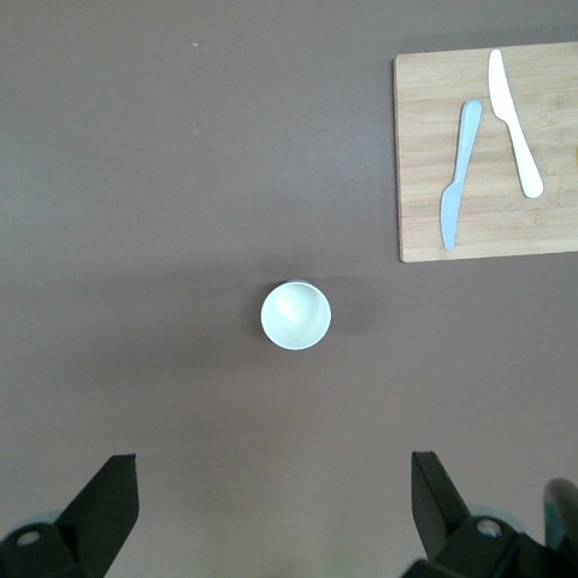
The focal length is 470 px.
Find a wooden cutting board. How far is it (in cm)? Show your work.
Location: (554, 223)
Opposite edges: (536, 45), (550, 251)
Size in the image = √((550 - 536)² + (251 - 45)²) = 206 px
True size ≈ 24.1 cm
Depth = focal length · true size / size in the image = 470 · 24.1 / 206 = 55.0 cm
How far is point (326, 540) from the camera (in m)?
0.658
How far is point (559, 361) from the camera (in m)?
0.610
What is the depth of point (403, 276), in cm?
58.9
